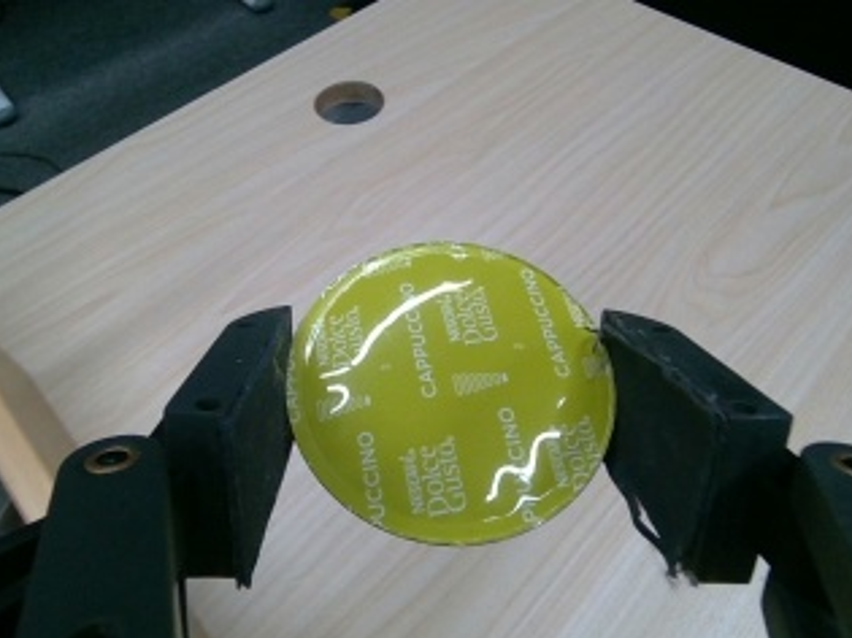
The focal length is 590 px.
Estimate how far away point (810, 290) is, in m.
0.318
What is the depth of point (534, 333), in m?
0.089
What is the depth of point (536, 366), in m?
0.087
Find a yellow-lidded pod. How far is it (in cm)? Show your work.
Position in the image: (453, 379)
Edge pixels: (290, 394), (612, 394)
Span in pixels = 612 - 290 = 322 px
True span ≈ 4.8 cm
Distance from the camera = focal length · true span / span in pixels = 590 · 4.8 / 322 = 8.8 cm
